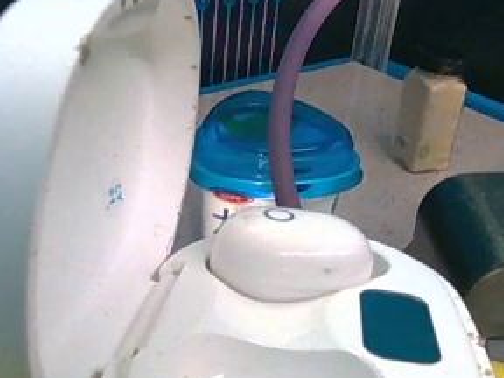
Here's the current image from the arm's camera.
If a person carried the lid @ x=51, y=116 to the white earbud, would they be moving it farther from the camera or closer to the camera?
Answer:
farther
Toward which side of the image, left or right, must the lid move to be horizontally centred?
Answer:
right
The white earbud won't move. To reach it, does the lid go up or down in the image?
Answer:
down
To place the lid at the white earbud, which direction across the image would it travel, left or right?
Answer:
right
